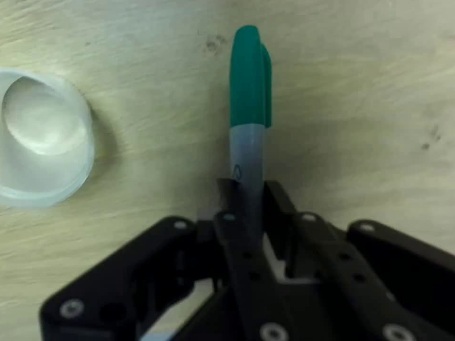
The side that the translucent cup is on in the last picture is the left.
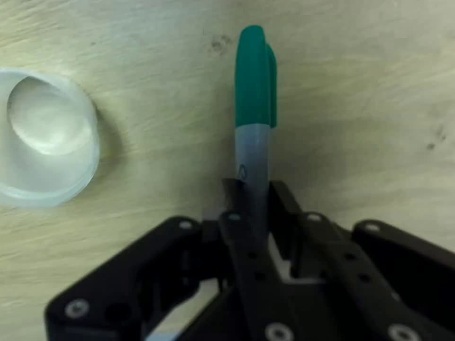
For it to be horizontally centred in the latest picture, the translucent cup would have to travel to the right.
